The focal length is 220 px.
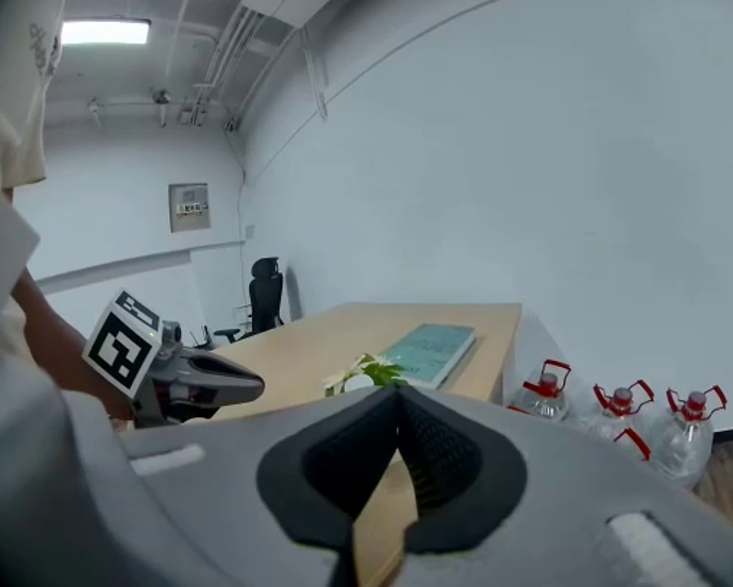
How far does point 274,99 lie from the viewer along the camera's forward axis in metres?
1.635

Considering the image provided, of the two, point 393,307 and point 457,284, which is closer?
point 457,284

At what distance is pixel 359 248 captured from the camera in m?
1.259

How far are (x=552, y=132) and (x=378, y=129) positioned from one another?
81.8 cm

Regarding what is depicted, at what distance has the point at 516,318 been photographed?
587 mm

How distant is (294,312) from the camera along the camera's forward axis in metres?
2.078

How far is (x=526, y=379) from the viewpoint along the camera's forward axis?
74.3 centimetres

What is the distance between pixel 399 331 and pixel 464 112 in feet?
2.963

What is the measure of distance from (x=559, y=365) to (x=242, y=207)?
314.2cm

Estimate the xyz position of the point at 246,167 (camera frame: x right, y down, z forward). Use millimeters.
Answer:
(-1474, -1471, 2291)

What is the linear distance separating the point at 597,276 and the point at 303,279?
1.837 m

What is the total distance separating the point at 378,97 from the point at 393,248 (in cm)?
82.9

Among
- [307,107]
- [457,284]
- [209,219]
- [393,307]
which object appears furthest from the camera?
[209,219]

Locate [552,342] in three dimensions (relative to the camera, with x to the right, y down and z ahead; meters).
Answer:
(0.696, 0.200, 0.650)

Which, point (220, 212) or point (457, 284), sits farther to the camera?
point (220, 212)

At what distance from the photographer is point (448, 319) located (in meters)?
0.724

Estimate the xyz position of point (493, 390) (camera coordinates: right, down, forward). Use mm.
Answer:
(227, 183, 346)

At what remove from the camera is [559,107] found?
42.4 centimetres

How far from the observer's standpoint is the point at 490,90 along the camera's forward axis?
565mm

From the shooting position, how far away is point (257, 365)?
642mm

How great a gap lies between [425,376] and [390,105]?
3.980 ft

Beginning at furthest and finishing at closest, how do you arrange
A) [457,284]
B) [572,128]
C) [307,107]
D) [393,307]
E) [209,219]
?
[209,219] → [307,107] → [393,307] → [457,284] → [572,128]

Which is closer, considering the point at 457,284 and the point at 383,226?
the point at 457,284
